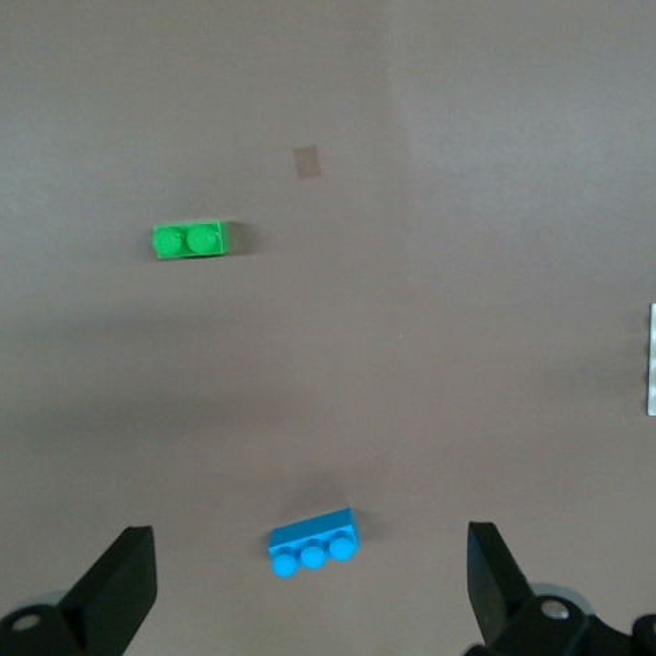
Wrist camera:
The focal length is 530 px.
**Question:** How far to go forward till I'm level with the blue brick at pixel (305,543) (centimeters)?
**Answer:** ~39 cm

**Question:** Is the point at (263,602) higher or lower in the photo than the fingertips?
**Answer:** Lower

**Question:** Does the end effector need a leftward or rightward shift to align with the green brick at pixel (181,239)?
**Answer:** Left

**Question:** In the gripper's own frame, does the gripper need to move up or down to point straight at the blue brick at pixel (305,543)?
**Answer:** Down

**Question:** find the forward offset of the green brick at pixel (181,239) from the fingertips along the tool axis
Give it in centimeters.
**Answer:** ~35 cm

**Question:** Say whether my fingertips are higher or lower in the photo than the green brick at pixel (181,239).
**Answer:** Lower

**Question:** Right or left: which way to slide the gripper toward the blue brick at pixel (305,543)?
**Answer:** Left

